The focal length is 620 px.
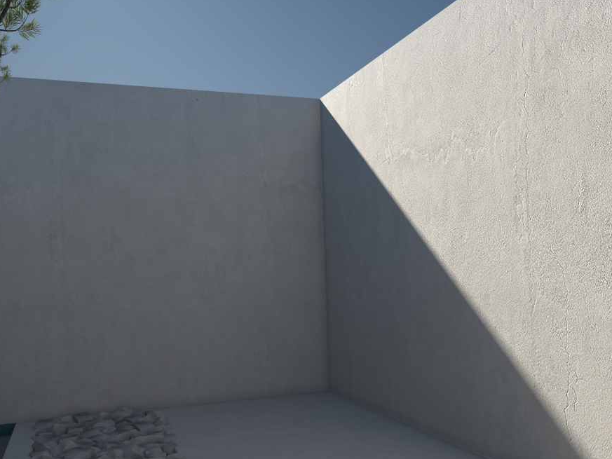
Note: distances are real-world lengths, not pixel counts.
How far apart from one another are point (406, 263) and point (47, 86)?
3215 millimetres

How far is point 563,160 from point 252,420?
9.59 feet

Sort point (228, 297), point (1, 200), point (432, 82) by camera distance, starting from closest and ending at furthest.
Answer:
point (432, 82)
point (1, 200)
point (228, 297)

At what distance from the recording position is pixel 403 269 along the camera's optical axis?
4483mm

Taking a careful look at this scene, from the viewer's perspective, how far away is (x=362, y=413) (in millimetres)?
4802

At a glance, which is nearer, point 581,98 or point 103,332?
point 581,98

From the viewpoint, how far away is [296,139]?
5.84 metres

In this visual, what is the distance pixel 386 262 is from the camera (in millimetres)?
4720

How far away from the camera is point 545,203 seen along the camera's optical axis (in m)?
3.16

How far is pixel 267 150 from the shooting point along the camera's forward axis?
18.8 feet

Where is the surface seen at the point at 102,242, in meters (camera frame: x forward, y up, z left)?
(5.15, -0.11, 1.69)

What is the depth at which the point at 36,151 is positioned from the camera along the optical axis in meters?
5.03

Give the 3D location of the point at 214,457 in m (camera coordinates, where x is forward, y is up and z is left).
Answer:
(3.73, -1.41, 0.57)

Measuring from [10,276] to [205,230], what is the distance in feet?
5.30

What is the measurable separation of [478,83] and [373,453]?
2297 millimetres

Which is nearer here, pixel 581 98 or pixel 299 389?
pixel 581 98

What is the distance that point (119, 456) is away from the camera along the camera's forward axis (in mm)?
3789

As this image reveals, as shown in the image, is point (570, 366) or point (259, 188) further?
point (259, 188)

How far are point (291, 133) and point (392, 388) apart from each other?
2.53 metres

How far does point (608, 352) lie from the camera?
2.78 m

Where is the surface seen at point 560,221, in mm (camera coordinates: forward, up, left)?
(3065, 39, -1247)

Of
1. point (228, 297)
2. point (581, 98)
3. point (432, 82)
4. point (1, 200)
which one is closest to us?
point (581, 98)

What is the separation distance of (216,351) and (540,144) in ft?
10.9
